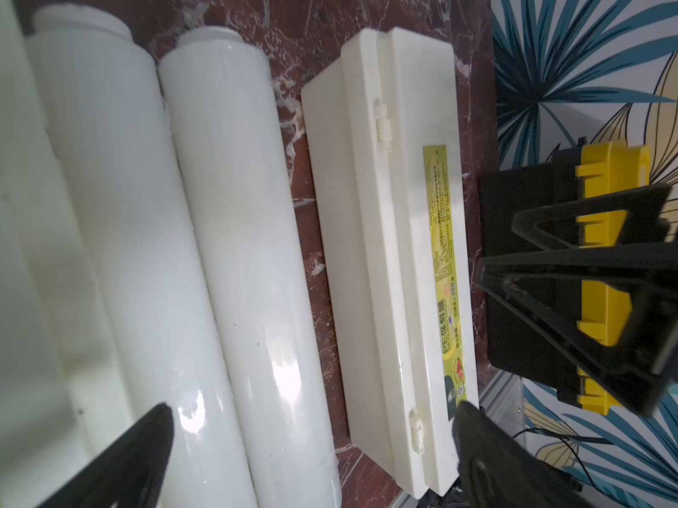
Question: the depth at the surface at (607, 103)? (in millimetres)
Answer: 499 mm

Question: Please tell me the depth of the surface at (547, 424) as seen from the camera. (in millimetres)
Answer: 682 mm

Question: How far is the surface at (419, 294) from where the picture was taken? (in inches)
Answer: 8.7 in

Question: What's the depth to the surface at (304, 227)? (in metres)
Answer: 0.262 m

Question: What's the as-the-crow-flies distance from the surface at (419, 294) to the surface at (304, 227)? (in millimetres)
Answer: 113 mm

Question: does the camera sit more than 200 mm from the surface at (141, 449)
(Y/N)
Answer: N

